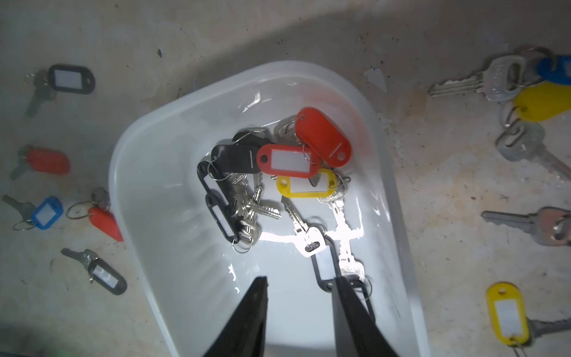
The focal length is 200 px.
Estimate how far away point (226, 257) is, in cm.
19.6
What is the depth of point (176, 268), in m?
0.15
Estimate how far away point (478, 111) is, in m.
0.13
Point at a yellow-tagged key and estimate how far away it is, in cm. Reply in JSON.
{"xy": [294, 187], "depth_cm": 16.4}
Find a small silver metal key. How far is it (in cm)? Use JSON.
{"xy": [488, 82], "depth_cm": 12.9}
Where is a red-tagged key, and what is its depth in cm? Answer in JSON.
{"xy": [316, 130], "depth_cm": 14.4}
